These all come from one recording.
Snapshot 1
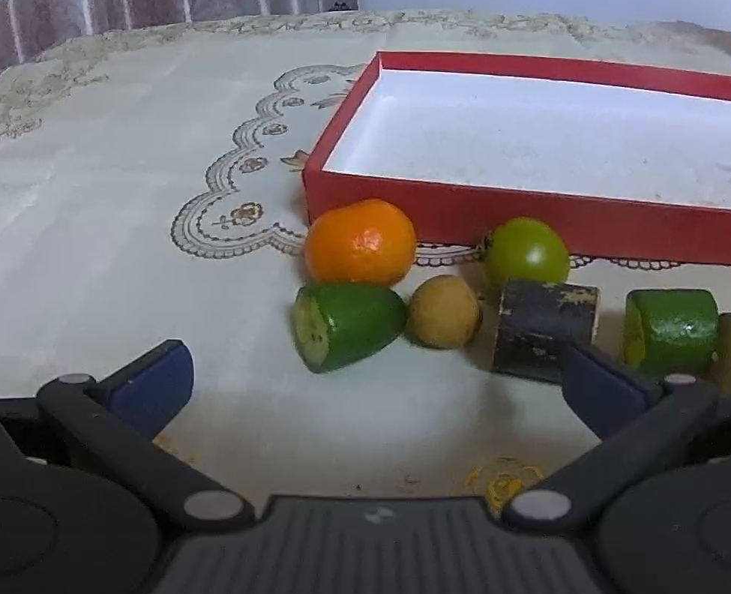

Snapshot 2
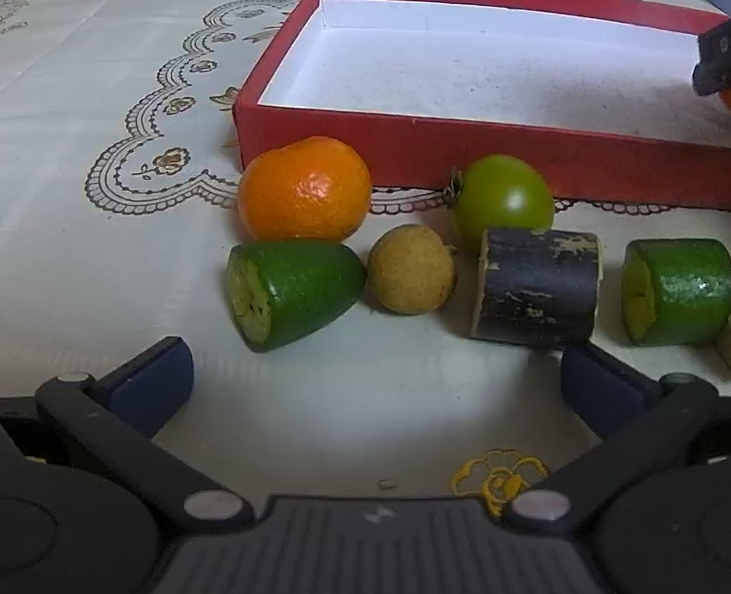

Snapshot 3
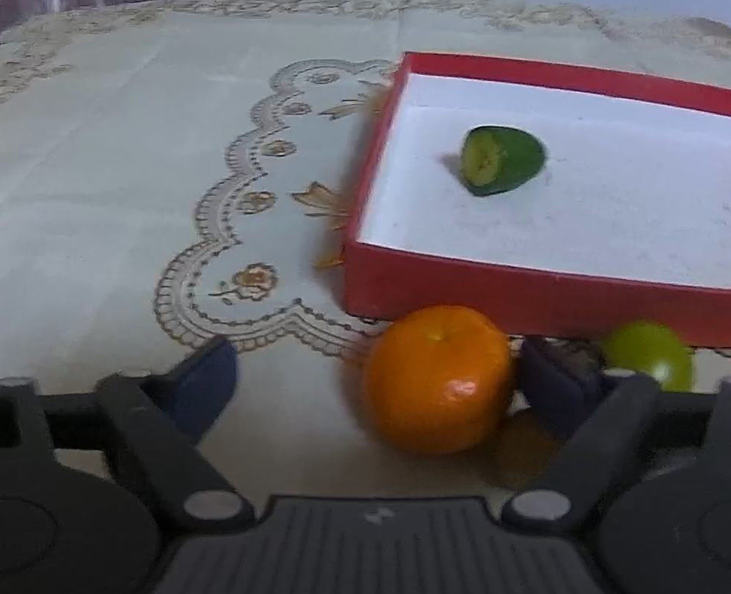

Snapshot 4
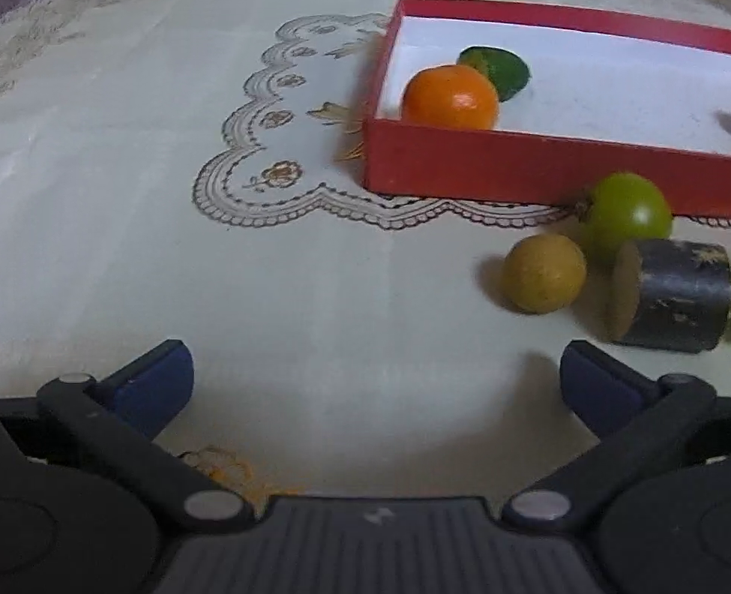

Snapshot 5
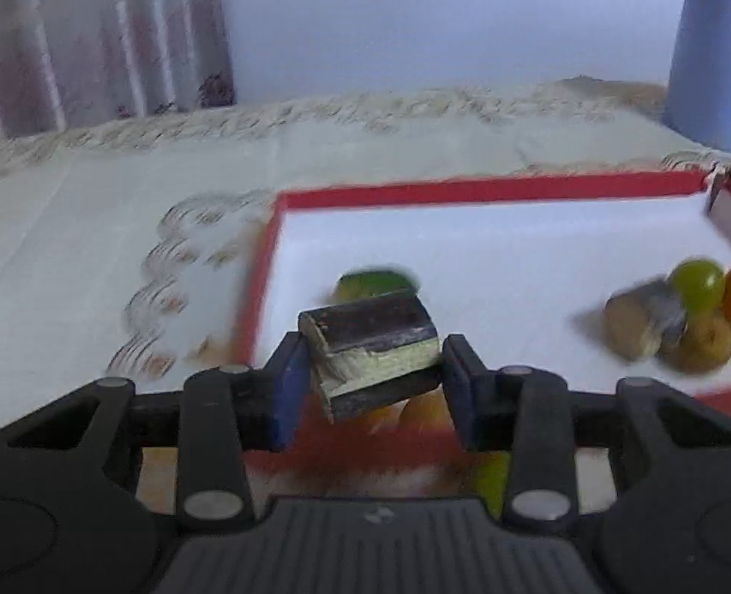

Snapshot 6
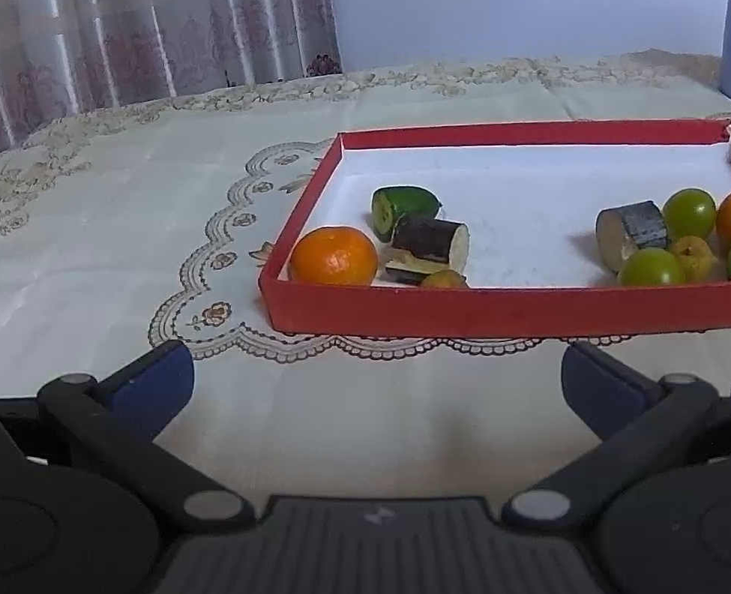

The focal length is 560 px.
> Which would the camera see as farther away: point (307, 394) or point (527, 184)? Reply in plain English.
Comparing point (307, 394) with point (527, 184), the object at greater depth is point (527, 184).
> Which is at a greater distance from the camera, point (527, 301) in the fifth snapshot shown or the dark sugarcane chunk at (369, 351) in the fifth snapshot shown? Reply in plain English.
Checking point (527, 301) in the fifth snapshot shown against the dark sugarcane chunk at (369, 351) in the fifth snapshot shown, the farther from the camera turns out to be point (527, 301) in the fifth snapshot shown.
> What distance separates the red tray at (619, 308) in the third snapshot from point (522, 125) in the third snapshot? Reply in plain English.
The 3D distance between the red tray at (619, 308) in the third snapshot and point (522, 125) in the third snapshot comes to 167 mm.
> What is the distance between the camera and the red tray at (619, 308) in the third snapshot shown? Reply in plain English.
Measured from the camera, the red tray at (619, 308) in the third snapshot shown is 171 mm away.
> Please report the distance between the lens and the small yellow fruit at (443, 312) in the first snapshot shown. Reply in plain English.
The z-distance from the camera to the small yellow fruit at (443, 312) in the first snapshot shown is 193 mm.
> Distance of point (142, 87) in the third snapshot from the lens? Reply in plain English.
From where the picture was taken, point (142, 87) in the third snapshot is about 355 mm away.
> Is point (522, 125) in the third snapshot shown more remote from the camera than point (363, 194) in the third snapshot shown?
Yes
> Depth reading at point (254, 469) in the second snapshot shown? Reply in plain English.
Point (254, 469) in the second snapshot shown appears at a camera distance of 134 mm.
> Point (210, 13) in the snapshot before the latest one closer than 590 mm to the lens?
No
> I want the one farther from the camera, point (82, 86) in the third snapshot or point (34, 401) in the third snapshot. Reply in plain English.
Of point (82, 86) in the third snapshot and point (34, 401) in the third snapshot, the more distant from the viewpoint is point (82, 86) in the third snapshot.
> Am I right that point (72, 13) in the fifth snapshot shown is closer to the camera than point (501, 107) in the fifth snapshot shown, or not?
No
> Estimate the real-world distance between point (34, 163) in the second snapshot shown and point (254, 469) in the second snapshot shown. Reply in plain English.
As the crow flies, point (34, 163) in the second snapshot shown to point (254, 469) in the second snapshot shown is 195 mm.
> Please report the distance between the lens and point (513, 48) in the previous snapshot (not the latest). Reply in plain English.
Judging by eye, point (513, 48) in the previous snapshot (not the latest) is 1037 mm from the camera.
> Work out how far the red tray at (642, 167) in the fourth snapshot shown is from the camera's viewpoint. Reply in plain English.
Judging by eye, the red tray at (642, 167) in the fourth snapshot shown is 194 mm from the camera.
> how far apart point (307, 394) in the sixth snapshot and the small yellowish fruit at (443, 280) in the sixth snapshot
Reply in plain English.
A string stretched from point (307, 394) in the sixth snapshot to the small yellowish fruit at (443, 280) in the sixth snapshot would measure 82 mm.
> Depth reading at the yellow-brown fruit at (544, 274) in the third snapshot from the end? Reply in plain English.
The camera is separated from the yellow-brown fruit at (544, 274) in the third snapshot from the end by 163 mm.
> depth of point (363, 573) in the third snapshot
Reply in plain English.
Looking through the camera, point (363, 573) in the third snapshot is about 55 mm away.
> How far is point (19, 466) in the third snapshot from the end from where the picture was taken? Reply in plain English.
From where the picture was taken, point (19, 466) in the third snapshot from the end is about 64 mm away.
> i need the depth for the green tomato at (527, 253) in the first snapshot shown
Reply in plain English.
The green tomato at (527, 253) in the first snapshot shown sits 205 mm from the camera.
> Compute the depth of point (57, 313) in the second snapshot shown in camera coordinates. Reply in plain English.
The range from the camera to point (57, 313) in the second snapshot shown is 168 mm.
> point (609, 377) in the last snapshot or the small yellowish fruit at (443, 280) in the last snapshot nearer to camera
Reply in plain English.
When point (609, 377) in the last snapshot and the small yellowish fruit at (443, 280) in the last snapshot are compared by distance to the camera, the closer is point (609, 377) in the last snapshot.
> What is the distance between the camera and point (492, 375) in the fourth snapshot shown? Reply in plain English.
The photo places point (492, 375) in the fourth snapshot shown at a depth of 159 mm.
